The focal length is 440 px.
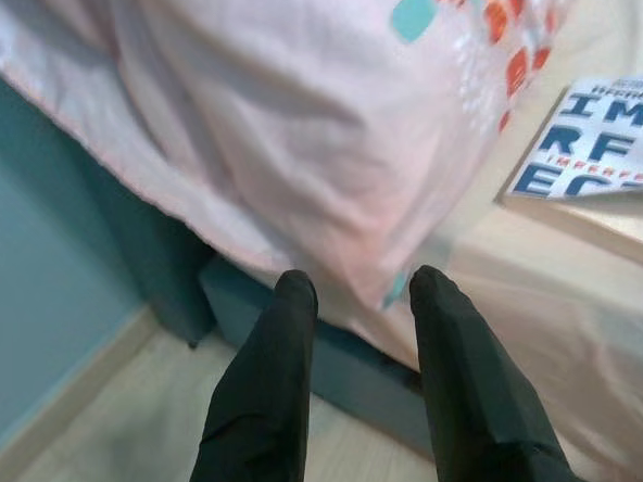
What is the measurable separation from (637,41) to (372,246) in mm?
391

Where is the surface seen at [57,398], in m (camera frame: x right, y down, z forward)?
(-0.354, 0.211, 0.600)

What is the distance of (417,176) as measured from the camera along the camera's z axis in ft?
0.81

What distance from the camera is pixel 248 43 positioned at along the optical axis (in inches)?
9.15

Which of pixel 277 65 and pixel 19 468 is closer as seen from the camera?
pixel 277 65

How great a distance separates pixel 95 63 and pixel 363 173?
0.18 metres

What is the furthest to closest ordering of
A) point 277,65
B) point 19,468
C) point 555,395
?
point 19,468, point 555,395, point 277,65

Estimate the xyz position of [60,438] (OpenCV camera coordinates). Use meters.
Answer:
(-0.355, 0.268, 0.611)

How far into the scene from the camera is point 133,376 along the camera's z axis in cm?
67.0

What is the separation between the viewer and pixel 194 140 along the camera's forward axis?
0.29m

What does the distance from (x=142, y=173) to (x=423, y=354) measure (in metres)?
0.27

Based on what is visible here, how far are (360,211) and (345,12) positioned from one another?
0.11 m

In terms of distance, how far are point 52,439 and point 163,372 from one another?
159mm

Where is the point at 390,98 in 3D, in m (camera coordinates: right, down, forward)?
(0.036, -0.075, 0.231)

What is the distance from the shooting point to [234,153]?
11.38 inches

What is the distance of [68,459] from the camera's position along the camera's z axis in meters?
0.59

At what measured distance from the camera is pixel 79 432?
0.61 meters

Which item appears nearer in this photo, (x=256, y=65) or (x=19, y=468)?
(x=256, y=65)

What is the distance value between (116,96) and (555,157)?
0.31m

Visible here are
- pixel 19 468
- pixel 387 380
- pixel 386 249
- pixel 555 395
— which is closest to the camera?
pixel 386 249

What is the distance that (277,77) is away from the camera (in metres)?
0.24

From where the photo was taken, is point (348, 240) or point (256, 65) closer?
point (256, 65)

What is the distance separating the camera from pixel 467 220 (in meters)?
0.30
